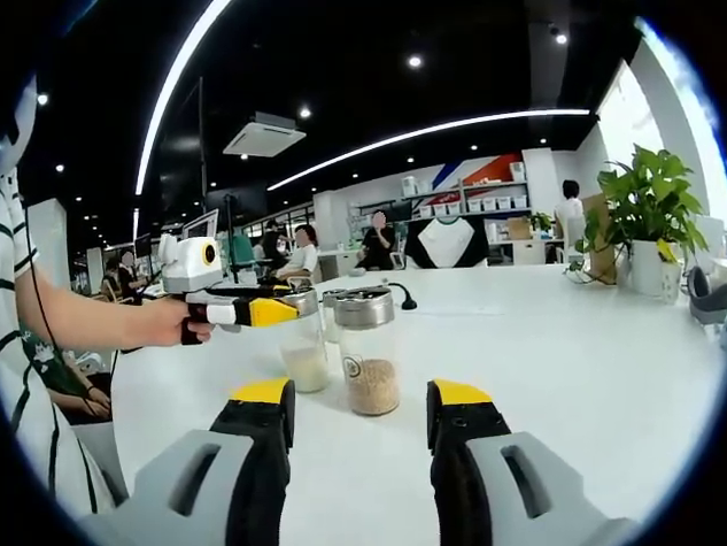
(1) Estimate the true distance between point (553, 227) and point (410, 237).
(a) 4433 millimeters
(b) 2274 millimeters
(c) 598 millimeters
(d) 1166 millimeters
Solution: b
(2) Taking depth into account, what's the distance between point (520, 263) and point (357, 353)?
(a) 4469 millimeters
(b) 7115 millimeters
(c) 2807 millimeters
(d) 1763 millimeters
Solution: c
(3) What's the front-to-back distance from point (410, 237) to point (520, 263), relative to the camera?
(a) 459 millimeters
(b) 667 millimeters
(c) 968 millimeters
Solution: c
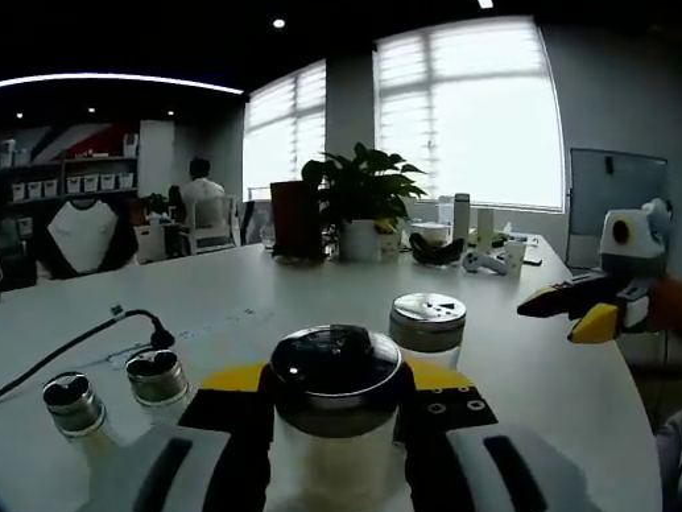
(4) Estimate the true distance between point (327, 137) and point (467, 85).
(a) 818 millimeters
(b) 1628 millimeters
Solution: b
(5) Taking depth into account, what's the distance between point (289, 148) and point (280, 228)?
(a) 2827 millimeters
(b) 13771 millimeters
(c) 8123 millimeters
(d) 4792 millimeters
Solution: a
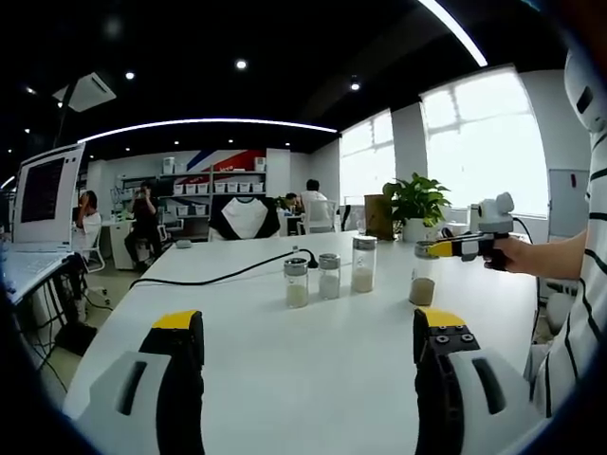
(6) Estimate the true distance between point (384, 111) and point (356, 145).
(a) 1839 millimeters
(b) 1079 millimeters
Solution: b
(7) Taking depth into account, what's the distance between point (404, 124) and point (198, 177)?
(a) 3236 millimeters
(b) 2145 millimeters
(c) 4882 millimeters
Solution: c
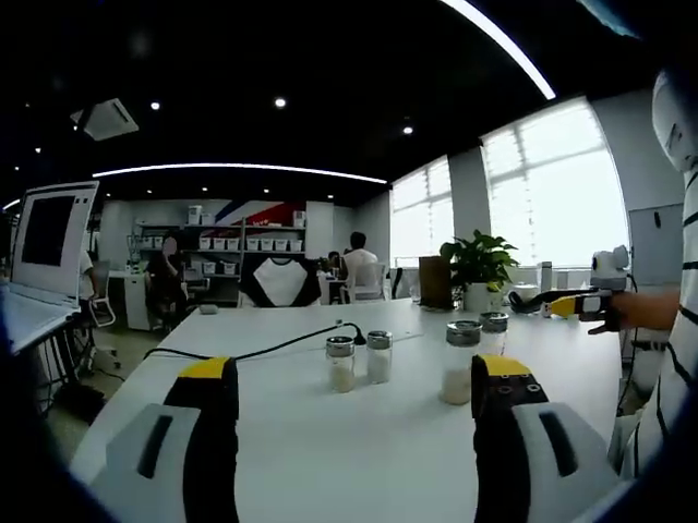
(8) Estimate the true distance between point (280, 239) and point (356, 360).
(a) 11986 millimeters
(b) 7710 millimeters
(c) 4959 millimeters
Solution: c
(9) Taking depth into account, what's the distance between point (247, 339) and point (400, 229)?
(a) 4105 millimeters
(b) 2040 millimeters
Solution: a
